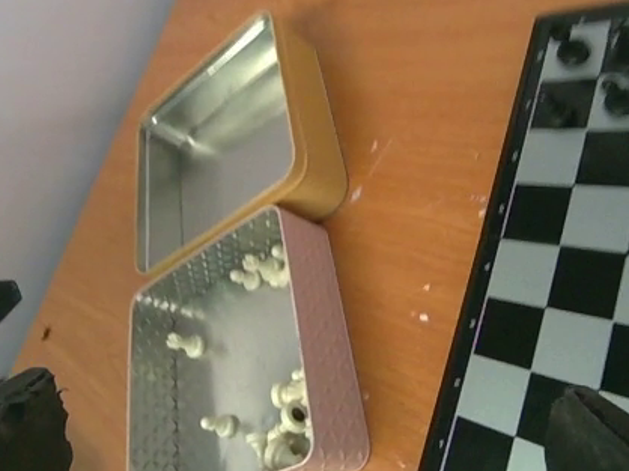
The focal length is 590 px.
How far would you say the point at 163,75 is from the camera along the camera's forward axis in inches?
27.40

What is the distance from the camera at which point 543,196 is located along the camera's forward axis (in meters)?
0.312

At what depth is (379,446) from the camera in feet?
1.144

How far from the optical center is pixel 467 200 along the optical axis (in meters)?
0.361

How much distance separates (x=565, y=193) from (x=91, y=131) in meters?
0.635

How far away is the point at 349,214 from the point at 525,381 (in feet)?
0.578

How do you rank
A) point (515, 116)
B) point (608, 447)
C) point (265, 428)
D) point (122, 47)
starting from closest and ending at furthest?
1. point (608, 447)
2. point (515, 116)
3. point (265, 428)
4. point (122, 47)

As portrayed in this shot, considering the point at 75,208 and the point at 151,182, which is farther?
the point at 75,208

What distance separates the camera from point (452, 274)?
352 millimetres

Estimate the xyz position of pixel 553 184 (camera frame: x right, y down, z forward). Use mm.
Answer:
(125, -27, 310)

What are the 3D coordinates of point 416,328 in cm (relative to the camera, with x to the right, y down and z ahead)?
(6.1, 5.5, 35.8)

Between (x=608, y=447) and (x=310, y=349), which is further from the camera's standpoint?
(x=310, y=349)

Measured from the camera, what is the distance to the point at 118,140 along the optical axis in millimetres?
717

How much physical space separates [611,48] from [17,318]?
0.723m

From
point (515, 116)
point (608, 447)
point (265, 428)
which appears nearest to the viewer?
point (608, 447)

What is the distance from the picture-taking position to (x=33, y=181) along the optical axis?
2.392 feet

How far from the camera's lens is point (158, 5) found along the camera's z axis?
2.589 ft

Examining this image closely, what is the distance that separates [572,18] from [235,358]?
12.65 inches

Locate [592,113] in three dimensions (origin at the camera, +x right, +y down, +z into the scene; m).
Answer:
(0.146, -0.064, 0.307)

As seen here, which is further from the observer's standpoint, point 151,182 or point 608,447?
point 151,182

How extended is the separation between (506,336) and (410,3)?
275 mm

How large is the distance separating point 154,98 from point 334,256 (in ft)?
1.260

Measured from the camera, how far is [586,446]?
8.3 cm
